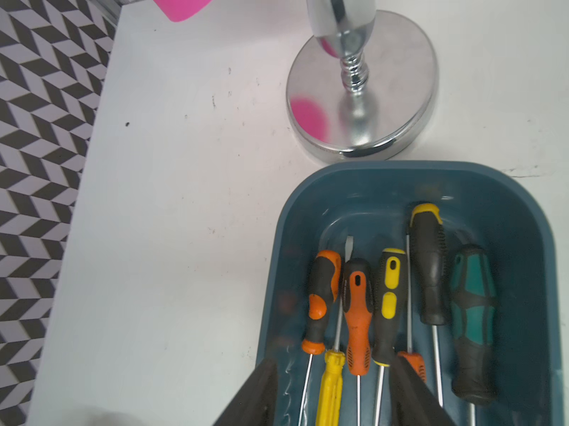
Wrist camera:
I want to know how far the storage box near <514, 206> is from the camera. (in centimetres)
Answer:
About 12.5 centimetres.
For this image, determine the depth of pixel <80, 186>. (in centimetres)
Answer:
About 38.6 centimetres.
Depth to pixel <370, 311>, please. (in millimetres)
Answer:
About 176 millimetres.
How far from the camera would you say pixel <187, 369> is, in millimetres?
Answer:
About 252 millimetres.
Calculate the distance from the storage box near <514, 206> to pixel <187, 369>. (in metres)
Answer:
About 0.309 metres.
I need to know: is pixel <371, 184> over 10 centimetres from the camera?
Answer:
Yes.
